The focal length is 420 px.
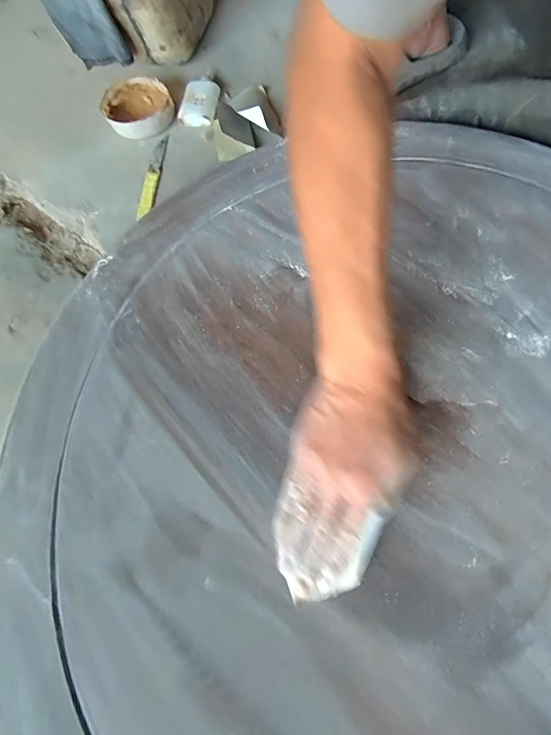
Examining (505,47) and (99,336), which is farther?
(505,47)

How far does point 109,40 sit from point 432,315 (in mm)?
573

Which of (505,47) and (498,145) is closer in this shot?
(498,145)

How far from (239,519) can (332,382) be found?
0.147 m

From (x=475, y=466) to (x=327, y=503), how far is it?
138 mm

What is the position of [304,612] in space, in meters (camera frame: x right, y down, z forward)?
(0.026, 0.188, 0.374)

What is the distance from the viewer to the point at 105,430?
42.4 centimetres

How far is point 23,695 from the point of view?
384 mm

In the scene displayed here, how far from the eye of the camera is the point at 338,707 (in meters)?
0.358

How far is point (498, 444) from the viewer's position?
0.379 meters

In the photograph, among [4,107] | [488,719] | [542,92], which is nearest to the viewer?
[488,719]

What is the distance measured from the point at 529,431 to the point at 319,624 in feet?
0.786

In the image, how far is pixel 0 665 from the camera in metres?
0.390

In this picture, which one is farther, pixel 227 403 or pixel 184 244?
pixel 184 244

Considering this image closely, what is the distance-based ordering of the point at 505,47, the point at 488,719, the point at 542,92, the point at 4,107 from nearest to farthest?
the point at 488,719, the point at 542,92, the point at 505,47, the point at 4,107

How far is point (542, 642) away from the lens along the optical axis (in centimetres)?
34.5

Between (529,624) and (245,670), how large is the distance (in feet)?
0.724

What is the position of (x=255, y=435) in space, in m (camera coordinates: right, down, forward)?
(-0.016, 0.057, 0.407)

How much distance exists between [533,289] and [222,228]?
33.9 cm

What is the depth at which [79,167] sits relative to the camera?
23.52 inches

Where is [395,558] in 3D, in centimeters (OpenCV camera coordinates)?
(10.1, 15.1, 37.2)

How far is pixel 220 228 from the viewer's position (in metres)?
0.464

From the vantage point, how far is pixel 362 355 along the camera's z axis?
320mm
